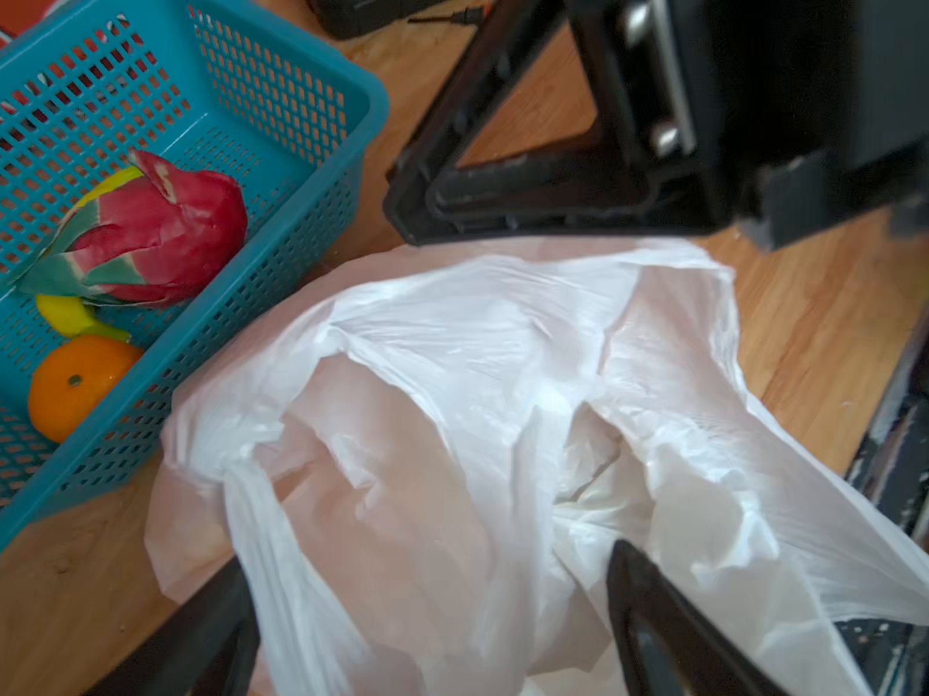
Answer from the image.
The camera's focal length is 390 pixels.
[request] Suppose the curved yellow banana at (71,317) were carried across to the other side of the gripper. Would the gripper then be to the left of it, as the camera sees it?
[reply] Yes
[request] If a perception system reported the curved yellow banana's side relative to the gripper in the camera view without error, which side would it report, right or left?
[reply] Left
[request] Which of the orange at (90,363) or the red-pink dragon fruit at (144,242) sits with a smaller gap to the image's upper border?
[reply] The red-pink dragon fruit
